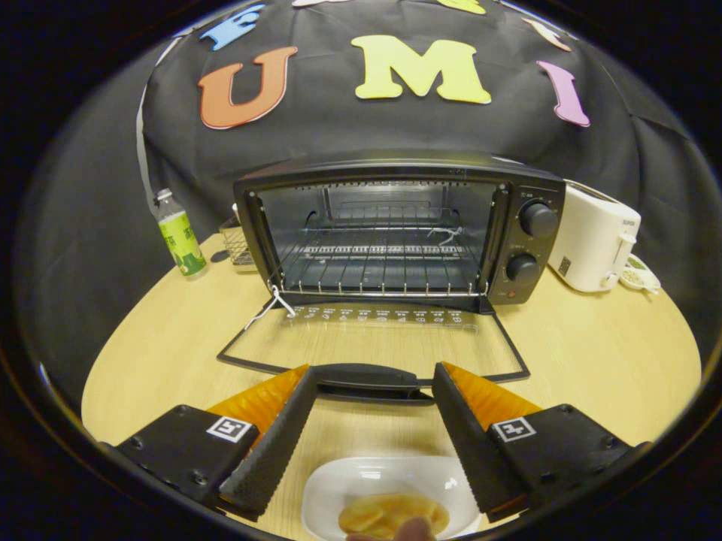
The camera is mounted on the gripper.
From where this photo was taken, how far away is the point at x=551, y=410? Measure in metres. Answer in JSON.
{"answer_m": 0.058}

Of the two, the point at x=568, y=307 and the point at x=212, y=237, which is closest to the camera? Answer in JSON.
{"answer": "point at x=568, y=307"}

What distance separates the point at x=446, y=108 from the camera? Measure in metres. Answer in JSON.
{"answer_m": 0.436}

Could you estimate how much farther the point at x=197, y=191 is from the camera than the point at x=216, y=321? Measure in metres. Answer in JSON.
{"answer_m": 0.273}

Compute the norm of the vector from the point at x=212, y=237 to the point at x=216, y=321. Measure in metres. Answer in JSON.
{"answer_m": 0.438}

